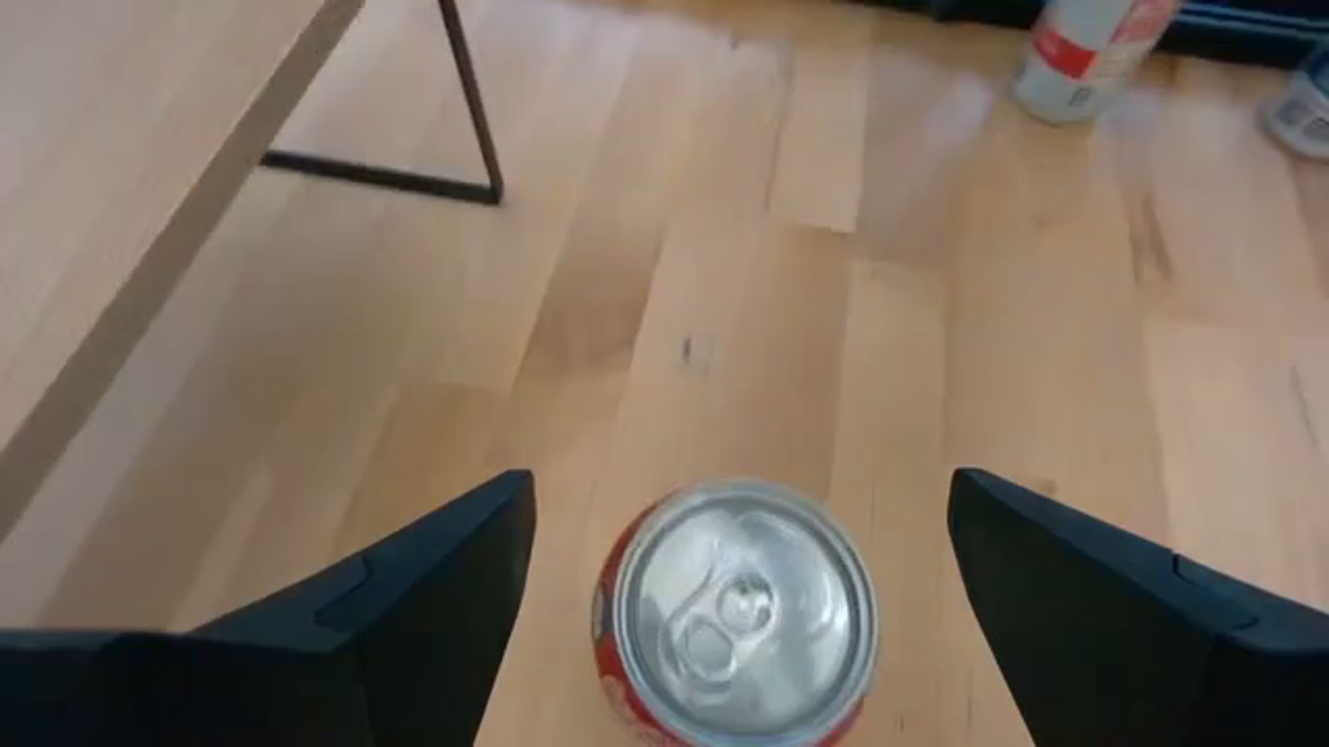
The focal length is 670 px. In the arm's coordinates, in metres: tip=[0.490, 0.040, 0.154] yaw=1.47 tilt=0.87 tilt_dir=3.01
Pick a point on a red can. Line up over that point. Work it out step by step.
Red can: at (731, 611)
Going straight down, the gripper lands at: (713, 557)
Gap right in the image ≈ 0.003 m
Gap up in the image ≈ -0.011 m
Image right, in the arm's axes = (cos(yaw), sin(yaw)) = (cos(1.47), sin(1.47)) = (0.101, 0.995)
Image up, in the arm's axes = (-sin(yaw), cos(yaw)) = (-0.995, 0.101)
Move = gap right × image right + gap up × image up = 0.003 × (0.101, 0.995) + (-0.011) × (-0.995, 0.101) = (0.011, 0.002) m
New position = tip + move = (0.490, 0.040) + (0.011, 0.002) = (0.501, 0.042) m
Length of the move = √(0.011² + 0.002²) = 0.011 m
Lined up already (within 0.02 m)? 0.011 < 0.02, so yes
